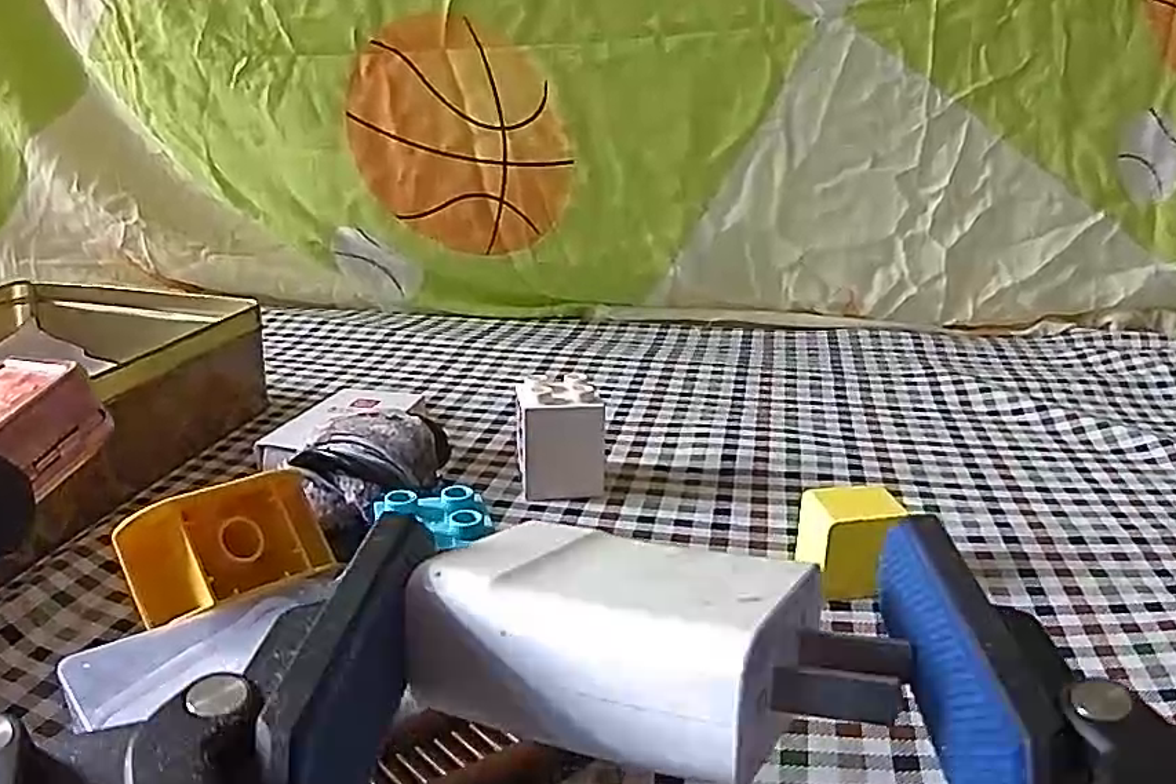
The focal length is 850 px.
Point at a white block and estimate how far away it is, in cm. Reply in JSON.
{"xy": [561, 441], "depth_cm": 31.2}
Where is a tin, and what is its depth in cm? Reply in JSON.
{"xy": [177, 378], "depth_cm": 31.3}
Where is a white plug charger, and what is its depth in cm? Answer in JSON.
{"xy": [618, 646], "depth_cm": 9.0}
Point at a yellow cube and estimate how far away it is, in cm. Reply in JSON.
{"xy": [845, 535], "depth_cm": 24.4}
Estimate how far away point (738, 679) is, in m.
0.083
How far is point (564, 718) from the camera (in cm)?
9.2
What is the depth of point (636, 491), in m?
0.327
